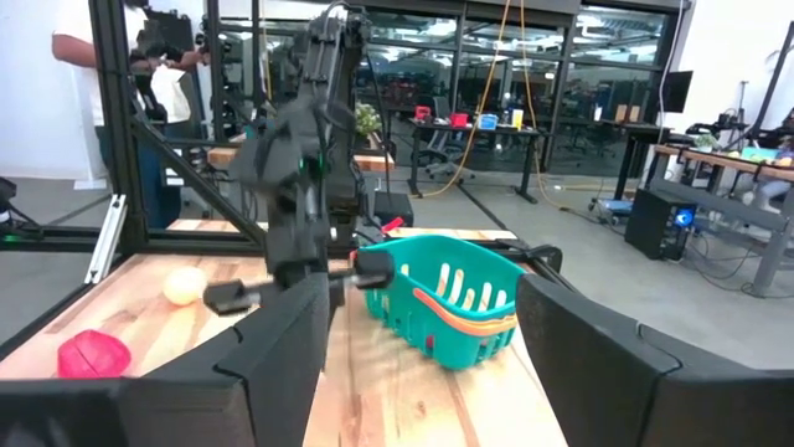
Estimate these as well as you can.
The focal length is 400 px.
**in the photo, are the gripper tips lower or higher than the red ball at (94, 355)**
higher

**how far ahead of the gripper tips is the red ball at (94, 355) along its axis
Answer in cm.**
21.6

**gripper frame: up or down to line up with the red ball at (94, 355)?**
down

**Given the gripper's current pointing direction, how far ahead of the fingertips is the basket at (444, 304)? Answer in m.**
0.279

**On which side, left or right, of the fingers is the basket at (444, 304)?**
right

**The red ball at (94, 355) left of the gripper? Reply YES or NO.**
YES

